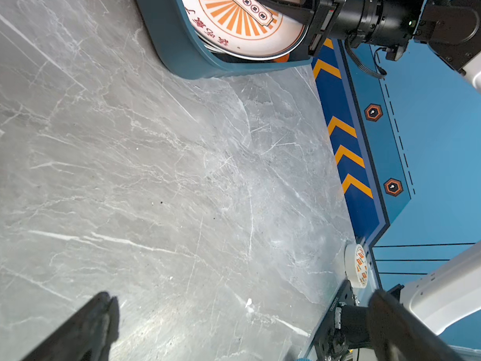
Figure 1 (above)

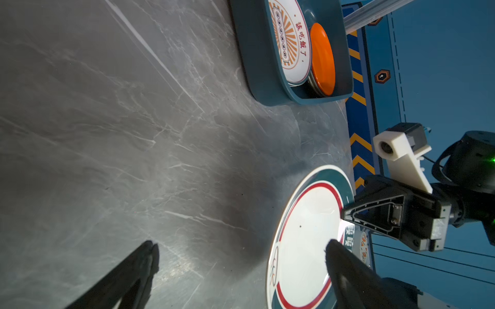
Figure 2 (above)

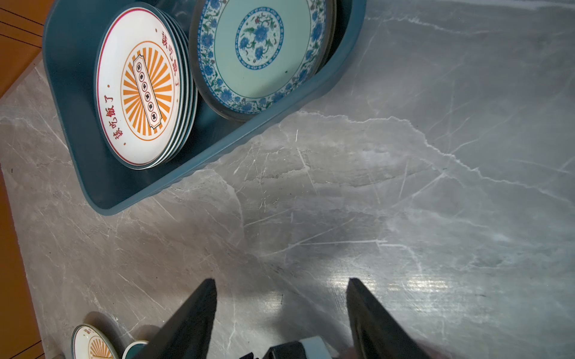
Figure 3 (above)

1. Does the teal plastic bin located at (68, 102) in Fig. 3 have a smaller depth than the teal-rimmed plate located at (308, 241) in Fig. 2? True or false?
false
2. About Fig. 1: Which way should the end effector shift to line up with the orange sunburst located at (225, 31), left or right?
left
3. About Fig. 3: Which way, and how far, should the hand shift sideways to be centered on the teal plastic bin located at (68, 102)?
left 277 mm
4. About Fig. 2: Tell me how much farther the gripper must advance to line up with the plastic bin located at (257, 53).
202 mm
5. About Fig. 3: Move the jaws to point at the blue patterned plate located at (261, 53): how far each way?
left 16 mm; up 97 mm
